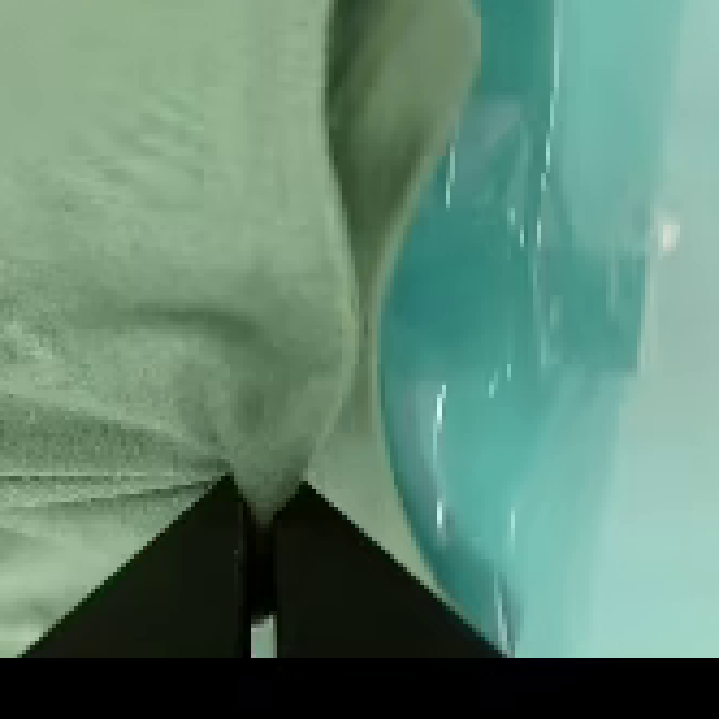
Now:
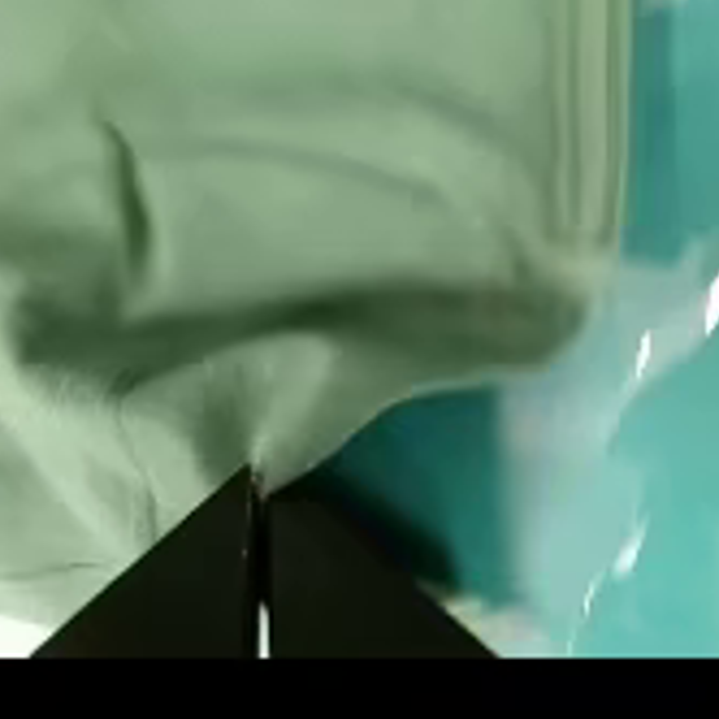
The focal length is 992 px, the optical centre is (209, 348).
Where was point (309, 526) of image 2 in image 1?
on the gripper
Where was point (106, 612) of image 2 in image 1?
on the gripper
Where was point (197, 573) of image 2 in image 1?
on the gripper
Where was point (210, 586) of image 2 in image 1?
on the gripper
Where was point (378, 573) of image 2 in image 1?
on the gripper
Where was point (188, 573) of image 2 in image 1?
on the gripper
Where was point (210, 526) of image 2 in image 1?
on the gripper
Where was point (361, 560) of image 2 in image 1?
on the gripper
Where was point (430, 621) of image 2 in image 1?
on the gripper
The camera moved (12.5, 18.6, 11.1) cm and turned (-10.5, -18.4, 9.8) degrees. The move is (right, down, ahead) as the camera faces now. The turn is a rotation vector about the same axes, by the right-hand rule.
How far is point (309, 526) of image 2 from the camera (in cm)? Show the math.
In image 1: it moves with the camera, so can't triangulate
Estimated depth ≈ 14.9 cm
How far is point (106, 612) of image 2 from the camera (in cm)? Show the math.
In image 1: it moves with the camera, so can't triangulate
Estimated depth ≈ 11.3 cm
